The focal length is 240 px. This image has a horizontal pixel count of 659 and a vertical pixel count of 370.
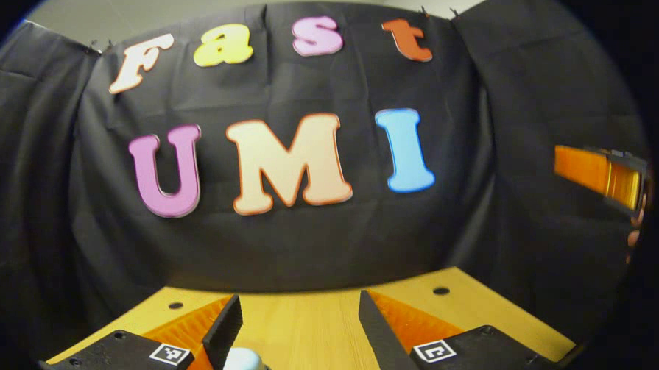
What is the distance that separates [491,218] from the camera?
68.0 cm

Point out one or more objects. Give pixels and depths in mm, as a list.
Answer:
- wooden bench (308, 342): 412 mm

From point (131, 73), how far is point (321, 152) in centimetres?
85.3

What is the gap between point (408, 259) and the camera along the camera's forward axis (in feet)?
2.30

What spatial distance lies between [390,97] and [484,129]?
0.36 meters

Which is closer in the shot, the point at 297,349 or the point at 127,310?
the point at 297,349

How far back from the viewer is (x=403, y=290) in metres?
0.61

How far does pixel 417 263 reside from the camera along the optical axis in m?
0.70

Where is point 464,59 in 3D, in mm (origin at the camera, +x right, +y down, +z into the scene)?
(559, -566, 699)

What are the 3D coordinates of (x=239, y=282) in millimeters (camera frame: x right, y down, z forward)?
(-286, 366, 669)

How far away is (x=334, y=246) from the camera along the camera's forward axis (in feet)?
2.22

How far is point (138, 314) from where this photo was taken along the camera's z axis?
0.42 meters

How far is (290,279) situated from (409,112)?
703 mm

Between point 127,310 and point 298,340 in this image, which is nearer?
point 298,340

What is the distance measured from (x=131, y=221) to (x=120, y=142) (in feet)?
1.08

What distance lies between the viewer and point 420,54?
72.0 cm

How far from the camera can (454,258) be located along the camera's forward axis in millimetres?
709
